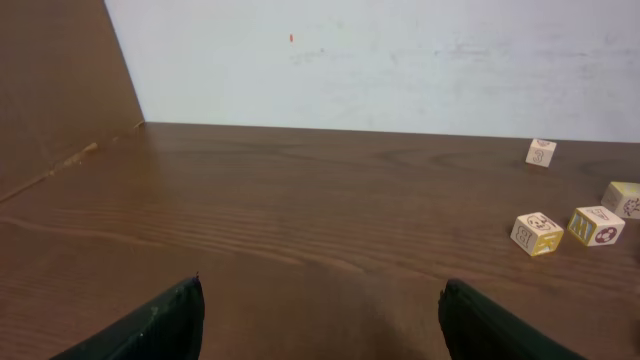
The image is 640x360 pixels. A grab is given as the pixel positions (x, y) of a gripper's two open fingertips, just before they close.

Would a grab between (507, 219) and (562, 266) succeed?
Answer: Yes

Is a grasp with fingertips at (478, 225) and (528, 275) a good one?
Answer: No

